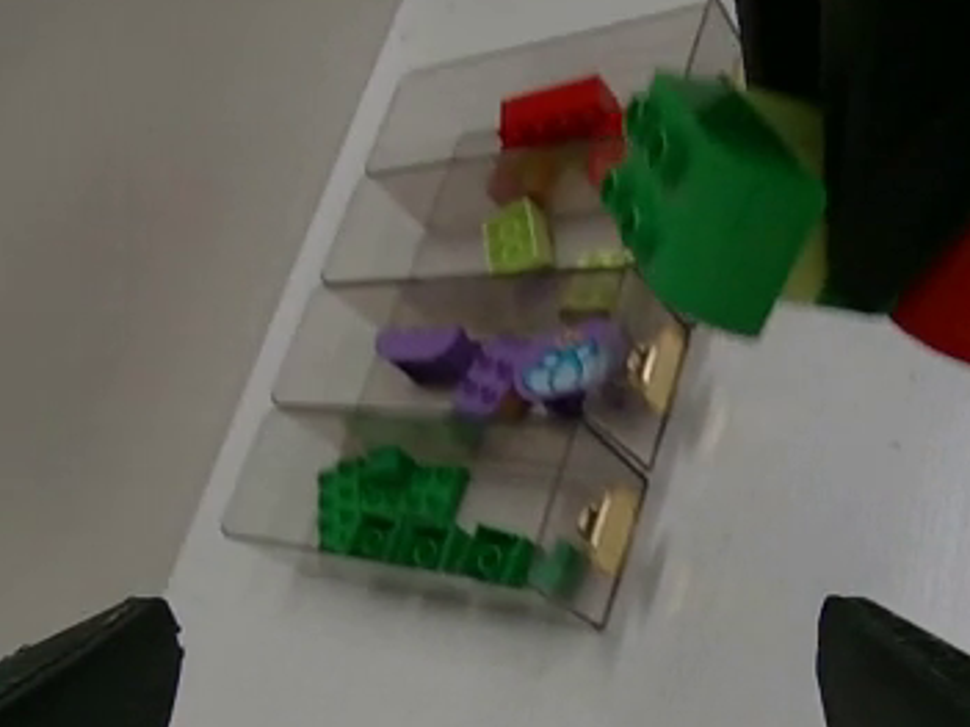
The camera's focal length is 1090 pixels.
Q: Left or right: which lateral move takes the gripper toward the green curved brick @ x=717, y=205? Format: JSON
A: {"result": "right"}
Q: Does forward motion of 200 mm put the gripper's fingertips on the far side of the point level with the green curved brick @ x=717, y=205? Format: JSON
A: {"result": true}
